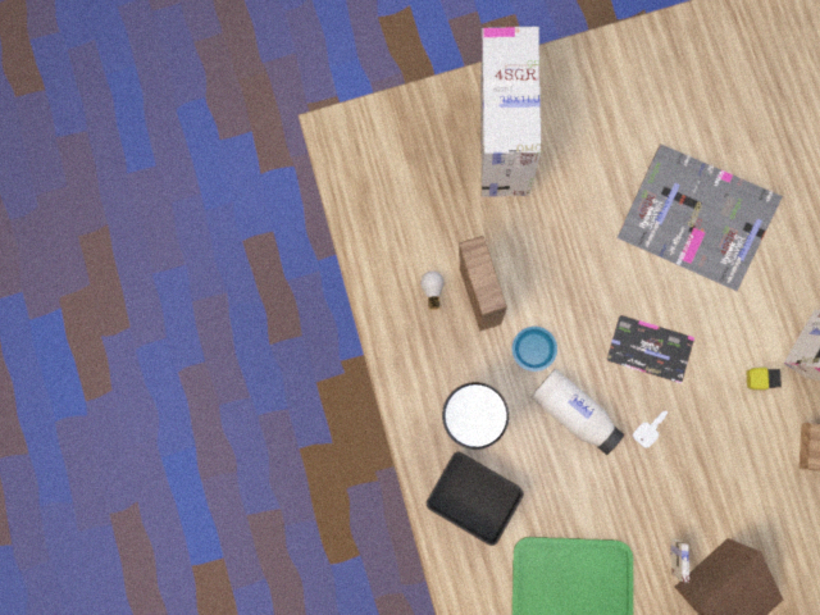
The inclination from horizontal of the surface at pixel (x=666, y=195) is 9 degrees.
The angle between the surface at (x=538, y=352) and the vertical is 90 degrees.
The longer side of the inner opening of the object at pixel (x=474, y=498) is 8.1 cm.
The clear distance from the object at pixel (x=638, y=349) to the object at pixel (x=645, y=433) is 3.4 cm.
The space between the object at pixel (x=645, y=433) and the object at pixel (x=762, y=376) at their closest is 9.0 cm.
